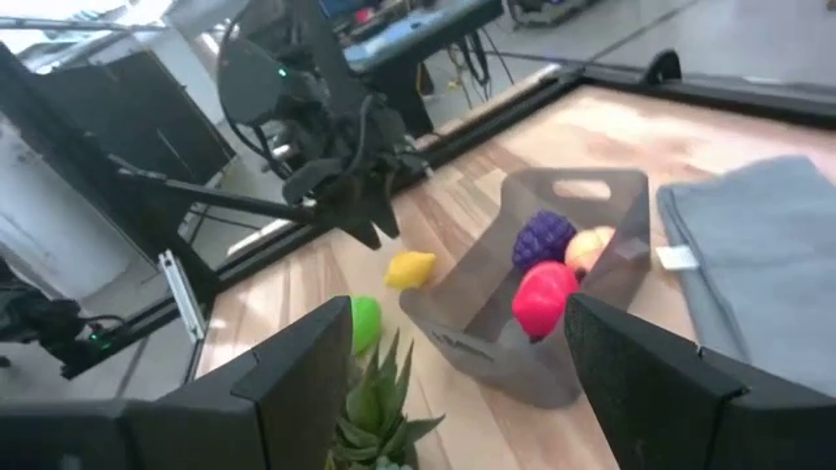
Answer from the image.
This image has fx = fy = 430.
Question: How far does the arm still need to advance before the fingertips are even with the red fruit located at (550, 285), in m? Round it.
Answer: 0.20 m

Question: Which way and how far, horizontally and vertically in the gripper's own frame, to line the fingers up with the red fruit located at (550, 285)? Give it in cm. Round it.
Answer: 9 cm to the right, 9 cm down

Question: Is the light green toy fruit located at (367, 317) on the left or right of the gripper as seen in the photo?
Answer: Left

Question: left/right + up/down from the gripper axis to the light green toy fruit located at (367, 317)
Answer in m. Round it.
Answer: 0.06 m to the left, 0.17 m down

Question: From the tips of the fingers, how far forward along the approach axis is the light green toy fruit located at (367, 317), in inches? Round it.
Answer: 11 in

